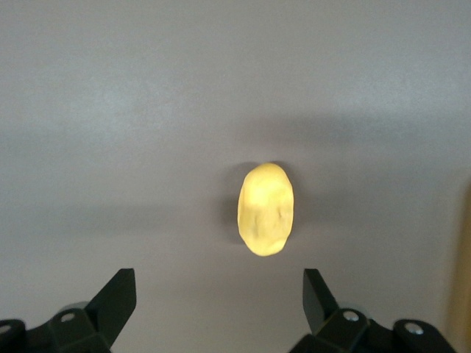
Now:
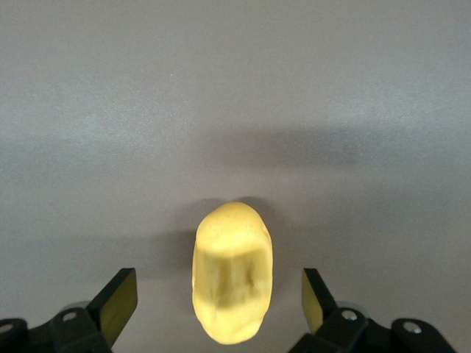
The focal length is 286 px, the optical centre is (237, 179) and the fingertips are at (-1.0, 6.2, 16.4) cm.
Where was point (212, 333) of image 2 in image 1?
[253, 247]
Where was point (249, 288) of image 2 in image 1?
[278, 218]
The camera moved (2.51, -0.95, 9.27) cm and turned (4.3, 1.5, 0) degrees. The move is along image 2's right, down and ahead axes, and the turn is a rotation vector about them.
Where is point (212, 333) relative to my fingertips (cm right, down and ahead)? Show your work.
Same point in image 1: (253, 247)
Lens distortion: small
Corrected for the turn = (253, 247) rotated by (-4.3, -1.5, 0) degrees = (246, 270)
Shift in y = 270 − 333 = -63 px
Pixels from centre = 270 − 179 = 91 px
Depth = (focal length × move down − pixels from centre × move ahead) ÷ shift = (286 × (-0.95) − 91 × 9.27) ÷ (-63) = (-271.7 − 843.57) ÷ (-63) = -1115.27 ÷ (-63) = 17.7 cm
Right of the camera = (x − centre x) × depth ÷ focal length = (212 − 237) × 17.7 ÷ 286 = -1.5 cm
Down from the camera = (y − centre y) × depth ÷ focal length = (333 − 179) × 17.7 ÷ 286 = 9.5 cm
Offset = (right, down, depth) − fingertips = (-1.5, 9.5, 17.7) − (-1.0, 6.2, 16.4) = (-0.5, 3.3, 1.3) cm
Between the fingers? no
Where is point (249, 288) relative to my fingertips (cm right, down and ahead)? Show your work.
Same point in image 1: (278, 218)
Lens distortion: small
Corrected for the turn = (278, 218) rotated by (-4.3, -1.5, 0) degrees = (271, 240)
Shift in y = 240 − 288 = -48 px
Pixels from centre = 240 − 179 = 61 px
Depth = (focal length × move down − pixels from centre × move ahead) ÷ shift = (286 × (-0.95) − 61 × 9.27) ÷ (-48) = (-271.7 − 565.47) ÷ (-48) = -837.17 ÷ (-48) = 17.4 cm
Right of the camera = (x − centre x) × depth ÷ focal length = (249 − 237) × 17.4 ÷ 286 = 0.7 cm
Down from the camera = (y − centre y) × depth ÷ focal length = (288 − 179) × 17.4 ÷ 286 = 6.6 cm
Offset = (right, down, depth) − fingertips = (0.7, 6.6, 17.4) − (-1.0, 6.2, 16.4) = (1.7, 0.4, 1.0) cm
Between the fingers? maybe
